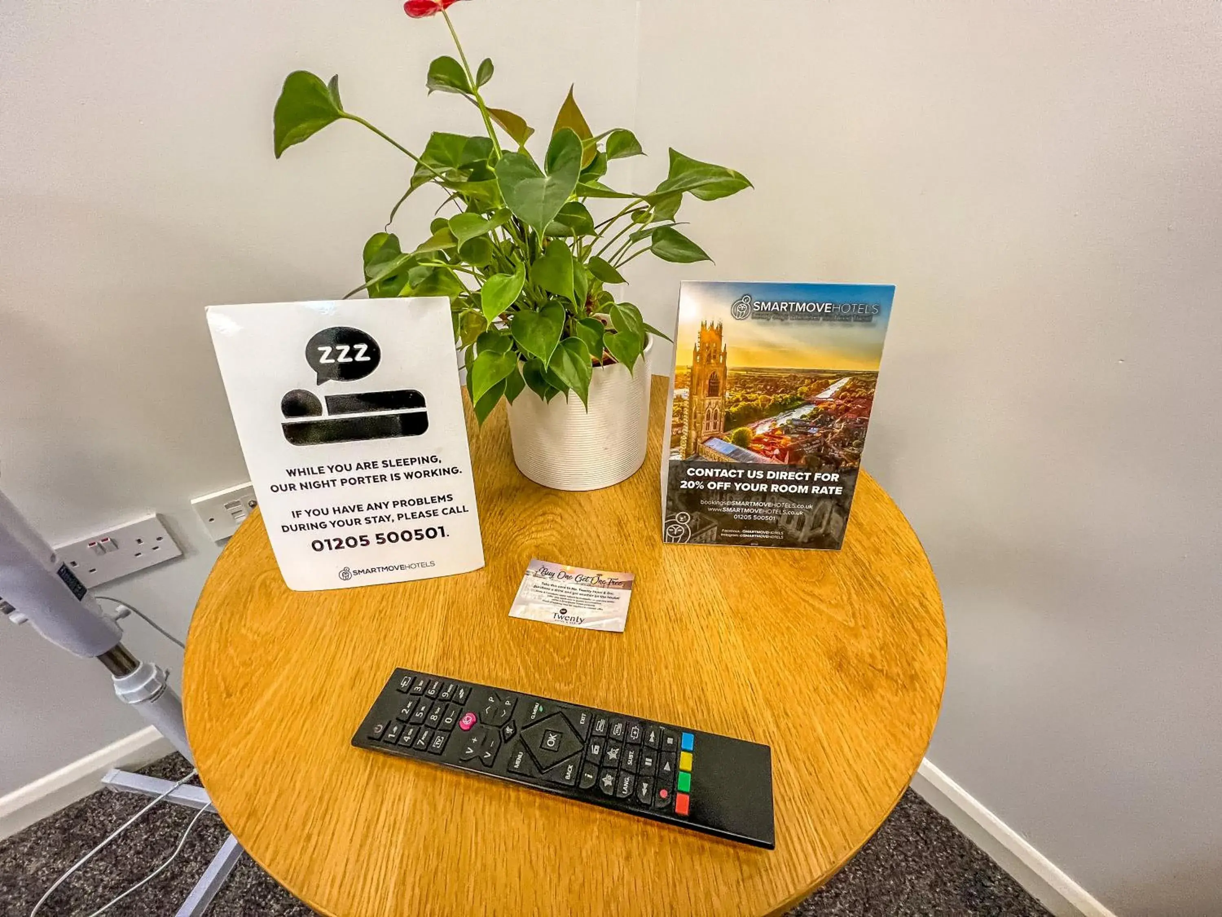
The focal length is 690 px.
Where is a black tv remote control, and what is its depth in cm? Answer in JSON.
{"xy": [579, 753], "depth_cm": 40.8}
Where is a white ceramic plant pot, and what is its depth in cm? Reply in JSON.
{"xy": [583, 432], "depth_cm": 57.8}
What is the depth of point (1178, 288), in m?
0.513
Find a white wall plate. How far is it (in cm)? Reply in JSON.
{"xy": [120, 550], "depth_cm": 74.4}
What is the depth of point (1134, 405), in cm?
55.8
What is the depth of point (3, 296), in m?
0.603
